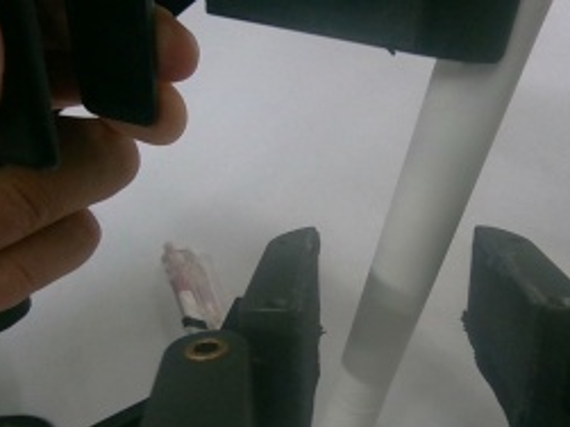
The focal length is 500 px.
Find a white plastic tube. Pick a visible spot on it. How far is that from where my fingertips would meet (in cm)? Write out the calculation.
Where the fingertips would meet: pixel (399, 301), depth ≈ 11.2 cm
White plastic tube: pixel (468, 94), depth ≈ 7.1 cm
Ahead = object depth − fingertip depth = 7.1 − 11.2 = -4.1 cm
Right of the fingertips ≈ 0.7 cm
Down from the fingertips ≈ -3.2 cm
Distance = √(ahead² + right² + down²) = √((-4.1)² + 0.7² + (-3.2)²) = 5.2 cm
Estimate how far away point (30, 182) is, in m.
0.106
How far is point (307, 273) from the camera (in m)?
0.089
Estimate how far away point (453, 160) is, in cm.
7.8
